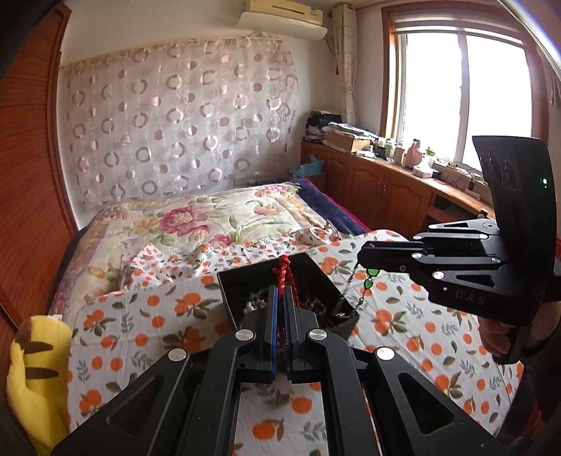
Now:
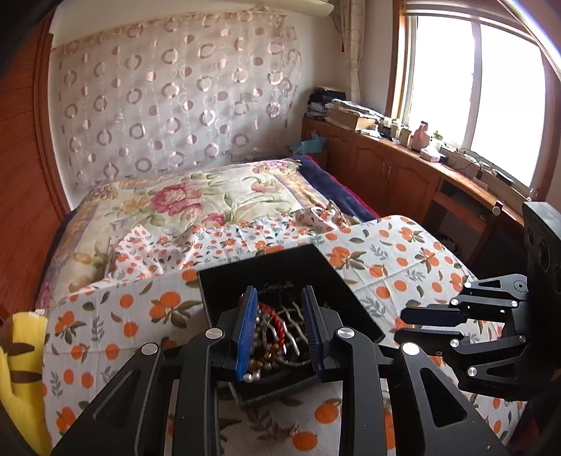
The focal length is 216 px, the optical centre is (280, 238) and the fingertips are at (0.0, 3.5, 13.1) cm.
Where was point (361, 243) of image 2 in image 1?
[348, 253]
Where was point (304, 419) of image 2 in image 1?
[300, 388]
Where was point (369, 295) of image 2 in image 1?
[353, 294]
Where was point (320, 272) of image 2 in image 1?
[312, 275]
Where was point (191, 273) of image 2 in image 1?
[209, 278]
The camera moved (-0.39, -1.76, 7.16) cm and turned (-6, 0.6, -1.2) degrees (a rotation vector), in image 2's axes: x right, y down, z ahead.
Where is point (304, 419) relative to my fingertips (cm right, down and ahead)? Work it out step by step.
In image 1: (300, 388)
Lens distortion: too large to triangulate
Estimated depth ≈ 13.9 cm
Right of the camera ≈ 2.1 cm
Down from the camera ≈ 15.8 cm
Offset = (right, down, depth) - fingertips = (2.1, 15.8, 13.9) - (0.0, 3.5, 13.1) = (2.1, 12.3, 0.8) cm
Between the fingers? no
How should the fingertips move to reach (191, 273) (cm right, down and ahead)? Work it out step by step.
In image 1: (209, 278)
Lens distortion: small
Corrected for the turn = (209, 278) rotated by (6, -0.6, 1.2) degrees = (207, 254)
Parallax in y = 254 - 273 = -19 px
Pixels from centre = 254 - 238 = 16 px
Depth = (focal length · move down - pixels from centre · move ahead) / parallax = (216 · (-1.76) - 16 · 7.16) / (-19) = (-380.16 - 114.56) / (-19) = -494.72 / (-19) = 26.0 cm
Right of the camera ≈ -11.4 cm
Down from the camera ≈ 4.5 cm
Offset = (right, down, depth) - fingertips = (-11.4, 4.5, 26.0) - (0.0, 3.5, 13.1) = (-11.4, 1.0, 12.9) cm
Between the fingers? no
